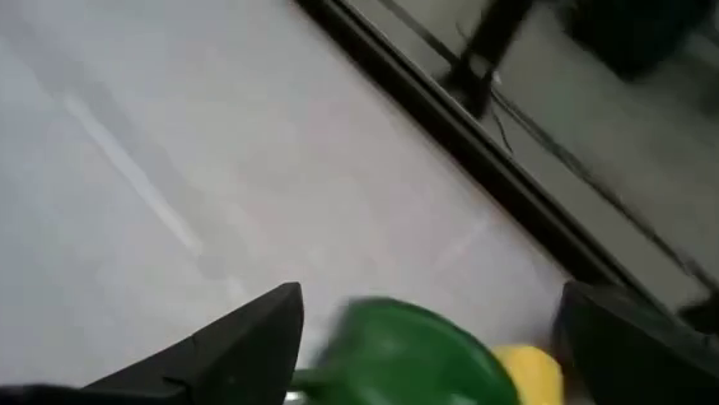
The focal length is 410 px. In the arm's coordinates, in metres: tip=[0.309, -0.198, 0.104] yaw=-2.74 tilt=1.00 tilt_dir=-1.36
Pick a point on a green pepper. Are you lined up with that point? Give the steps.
Green pepper: at (415, 375)
Spot straight below the gripper: (391, 350)
Offset right in the image ≈ 0.008 m
Offset up in the image ≈ -0.008 m
Image right, in the arm's axes = (cos(yaw), sin(yaw)) = (cos(-2.74), sin(-2.74)) = (-0.920, -0.391)
Image up, in the arm's axes = (-sin(yaw), cos(yaw)) = (0.391, -0.920)
Move = offset right × image right + offset up × image up = 0.008 × (-0.920, -0.391) + (-0.008) × (0.391, -0.920) = (-0.010, 0.004) m
Goal = tip + move = (0.309, -0.198) + (-0.010, 0.004) = (0.299, -0.194) m
Length of the move = √((-0.010)² + 0.004²) = 0.011 m
Lined up (within 0.02 m)? 0.011 < 0.02, so yes
